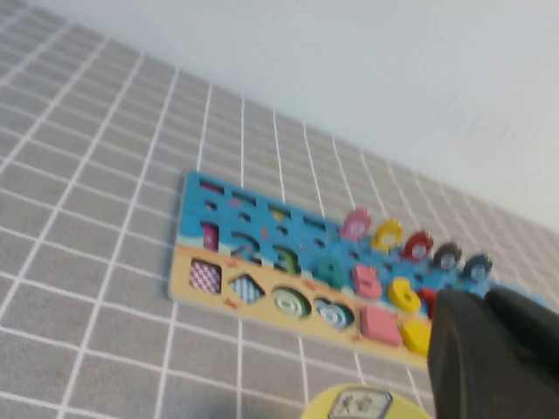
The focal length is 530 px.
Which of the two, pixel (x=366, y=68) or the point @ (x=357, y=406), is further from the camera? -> pixel (x=366, y=68)
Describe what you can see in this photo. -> A colourful children's puzzle board with various shaped pieces lies on a grey tiled surface. A round yellow object is partly visible at the bottom edge, and a dark shape, probably part of the gripper, is at the lower right. A plain pale background fills the top right.
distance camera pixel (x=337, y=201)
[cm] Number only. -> 59.5
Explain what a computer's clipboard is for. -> It temporarily holds copied or cut content so that it can be pasted somewhere else.
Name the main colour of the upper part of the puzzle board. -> Blue
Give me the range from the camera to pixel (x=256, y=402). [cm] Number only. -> 31.6
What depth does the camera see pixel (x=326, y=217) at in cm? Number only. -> 55.0
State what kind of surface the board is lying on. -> It is lying on a grey tiled surface with pale grout lines.
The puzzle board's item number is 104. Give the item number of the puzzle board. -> The puzzle board's item number is 104.
